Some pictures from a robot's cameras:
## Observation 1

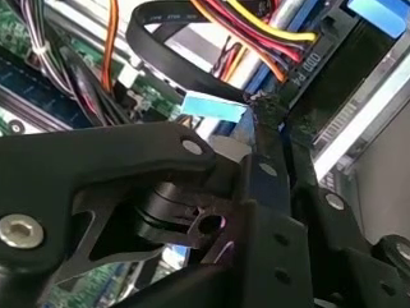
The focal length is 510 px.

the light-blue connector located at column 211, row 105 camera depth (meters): 0.149
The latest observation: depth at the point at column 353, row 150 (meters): 0.321
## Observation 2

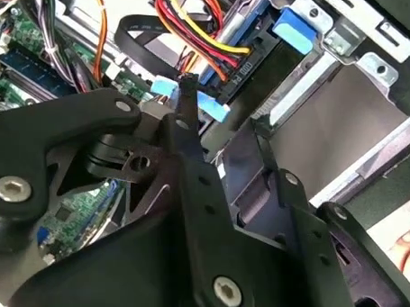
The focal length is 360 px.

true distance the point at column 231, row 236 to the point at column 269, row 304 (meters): 0.015
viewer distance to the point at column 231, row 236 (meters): 0.077
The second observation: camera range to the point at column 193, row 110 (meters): 0.130
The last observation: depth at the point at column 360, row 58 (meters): 0.142
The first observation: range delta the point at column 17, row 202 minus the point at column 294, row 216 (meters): -0.044
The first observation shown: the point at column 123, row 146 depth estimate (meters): 0.100
